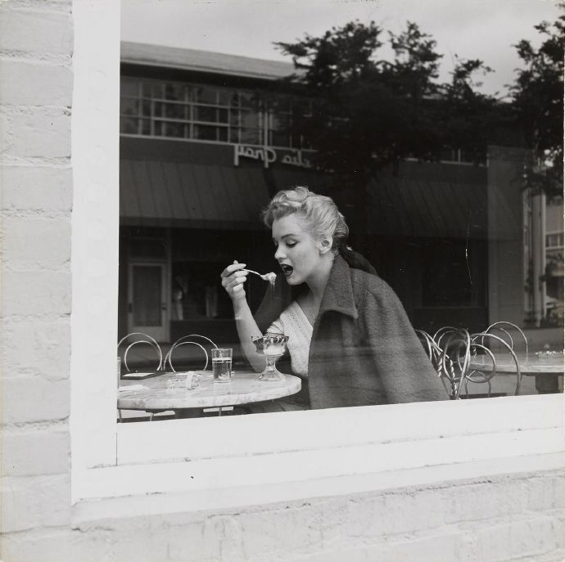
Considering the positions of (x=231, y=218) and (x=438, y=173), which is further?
(x=438, y=173)

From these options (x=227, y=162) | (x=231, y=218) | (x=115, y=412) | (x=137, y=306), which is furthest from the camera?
(x=227, y=162)

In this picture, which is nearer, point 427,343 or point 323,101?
point 427,343

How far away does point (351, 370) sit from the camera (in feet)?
7.35

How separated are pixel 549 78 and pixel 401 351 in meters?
2.47

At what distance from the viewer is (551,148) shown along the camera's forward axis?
4.27 meters

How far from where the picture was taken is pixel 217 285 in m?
2.97

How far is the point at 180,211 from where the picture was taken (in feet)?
13.5

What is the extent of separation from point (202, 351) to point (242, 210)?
120 cm

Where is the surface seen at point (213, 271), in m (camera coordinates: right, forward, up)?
(-0.34, 3.11, 0.05)

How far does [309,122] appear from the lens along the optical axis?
4801 millimetres

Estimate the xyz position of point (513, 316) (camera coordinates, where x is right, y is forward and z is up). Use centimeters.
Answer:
(126, 346, -20)

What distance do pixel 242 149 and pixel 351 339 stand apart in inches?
98.0

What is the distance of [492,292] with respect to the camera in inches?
136

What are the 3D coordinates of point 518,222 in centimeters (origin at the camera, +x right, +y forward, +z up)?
(168, 452, 41)

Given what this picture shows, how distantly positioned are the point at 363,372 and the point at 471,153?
3.21 metres

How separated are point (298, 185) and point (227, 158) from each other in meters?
1.65

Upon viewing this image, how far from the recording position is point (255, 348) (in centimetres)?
242

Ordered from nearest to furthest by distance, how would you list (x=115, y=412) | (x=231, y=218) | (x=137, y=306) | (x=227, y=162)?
(x=115, y=412), (x=137, y=306), (x=231, y=218), (x=227, y=162)

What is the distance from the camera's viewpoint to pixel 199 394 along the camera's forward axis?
2.03 meters

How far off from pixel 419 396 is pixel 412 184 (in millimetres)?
2584

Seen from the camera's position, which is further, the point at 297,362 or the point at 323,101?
the point at 323,101

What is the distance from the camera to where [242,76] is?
169 inches
